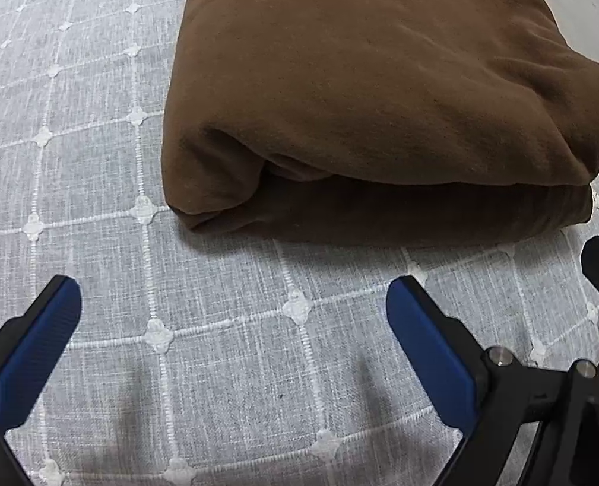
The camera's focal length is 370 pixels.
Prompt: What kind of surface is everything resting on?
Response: A light grey cloth with a white grid pattern

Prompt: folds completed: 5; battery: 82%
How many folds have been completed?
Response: 5 folds

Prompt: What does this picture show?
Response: A folded brown cloth lies on a pale grey fabric with a white grid pattern, with the blue-padded fingers of a gripper in the foreground.

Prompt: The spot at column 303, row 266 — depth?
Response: 18 cm

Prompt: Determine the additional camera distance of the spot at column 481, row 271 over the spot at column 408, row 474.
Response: 5 cm

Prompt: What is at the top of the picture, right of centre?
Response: A folded brown cloth

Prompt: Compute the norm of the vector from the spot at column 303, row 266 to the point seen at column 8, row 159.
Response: 19 cm

